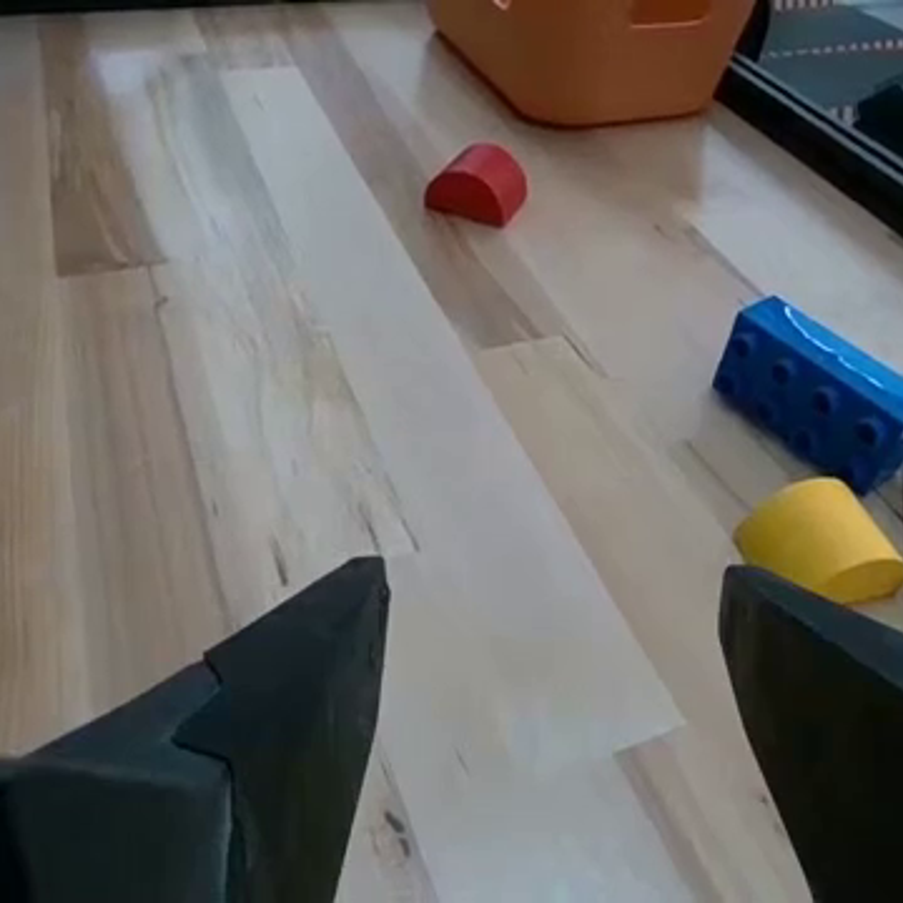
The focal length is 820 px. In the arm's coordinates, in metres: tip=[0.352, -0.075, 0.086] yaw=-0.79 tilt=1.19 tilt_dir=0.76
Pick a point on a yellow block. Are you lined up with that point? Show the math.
Yellow block: pixel (808, 538)
Spot straight below the gripper: (505, 867)
Gap right in the picture ≈ 0.082 m
Gap up in the picture ≈ 0.080 m
Picture right, in the arm's axes = (cos(yaw), sin(yaw)) = (cos(-0.79), sin(-0.79)) = (0.704, -0.710)
Picture up, in the arm's axes = (-sin(yaw), cos(yaw)) = (0.710, 0.704)
Move = gap right * picture right + gap up * picture up = 0.082 * (0.704, -0.710) + 0.080 * (0.710, 0.704) = (0.115, -0.002) m
New position = tip + move = (0.352, -0.075) + (0.115, -0.002) = (0.467, -0.077) m
Length of the move = sqrt(0.115^2 + (-0.002)^2) = 0.115 m
Lined up (within 0.02 m)? 0.115 >= 0.02, so no
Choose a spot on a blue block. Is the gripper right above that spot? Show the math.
Blue block: pixel (849, 412)
Spot straight below the gripper: (505, 867)
Gap right in the picture ≈ 0.104 m
Gap up in the picture ≈ 0.124 m
Picture right, in the arm's axes = (cos(yaw), sin(yaw)) = (cos(-0.79), sin(-0.79)) = (0.704, -0.710)
Picture up, in the arm's axes = (-sin(yaw), cos(yaw)) = (0.710, 0.704)
Move = gap right * picture right + gap up * picture up = 0.104 * (0.704, -0.710) + 0.124 * (0.710, 0.704) = (0.161, 0.013) m
New position = tip + move = (0.352, -0.075) + (0.161, 0.013) = (0.513, -0.062) m
Length of the move = sqrt(0.161^2 + 0.013^2) = 0.162 m
Lined up (within 0.02 m)? 0.162 >= 0.02, so no
